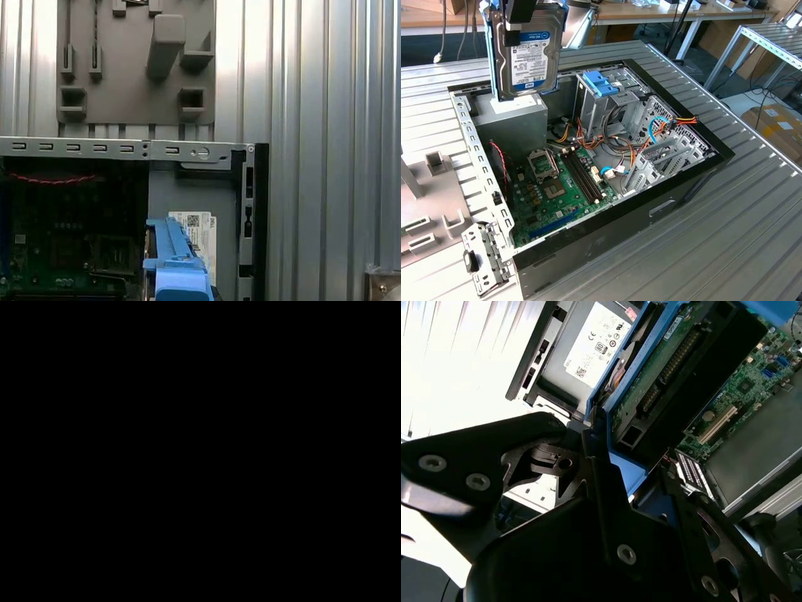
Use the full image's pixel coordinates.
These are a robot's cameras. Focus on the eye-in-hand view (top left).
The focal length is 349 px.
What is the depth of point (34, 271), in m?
0.434
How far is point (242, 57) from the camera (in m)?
0.475
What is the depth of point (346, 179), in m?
0.479
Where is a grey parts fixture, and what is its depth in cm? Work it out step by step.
Pixel: (135, 46)
Endpoints: (57, 39), (216, 39)
Apparent span = 216 - 57 = 159 px
True span: about 20.5 cm
Depth = focal length * true span / apparent span = 349 * 20.5 / 159 = 45.0 cm
